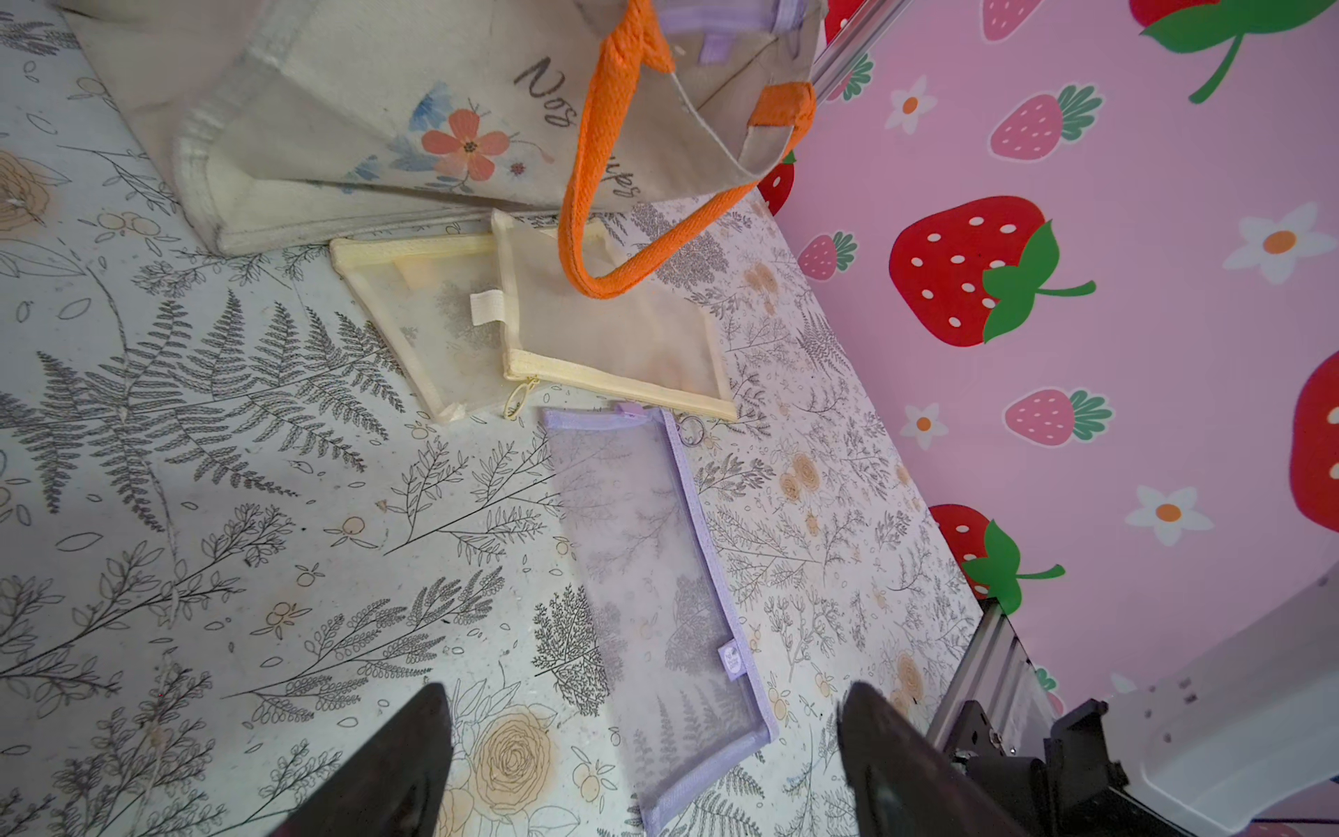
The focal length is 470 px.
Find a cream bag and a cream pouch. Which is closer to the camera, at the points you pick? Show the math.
Cream bag: pixel (318, 120), depth ~ 20.7 cm
Cream pouch: pixel (634, 347), depth ~ 39.1 cm
Depths: 20.7 < 39.1
Closer to the camera: cream bag
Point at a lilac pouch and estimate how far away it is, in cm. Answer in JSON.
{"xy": [694, 719], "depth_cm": 28.6}
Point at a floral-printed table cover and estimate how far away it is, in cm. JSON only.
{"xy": [276, 553], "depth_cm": 20.0}
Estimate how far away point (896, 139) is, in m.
0.635
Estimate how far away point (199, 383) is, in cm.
20.7
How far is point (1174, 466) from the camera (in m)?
0.492
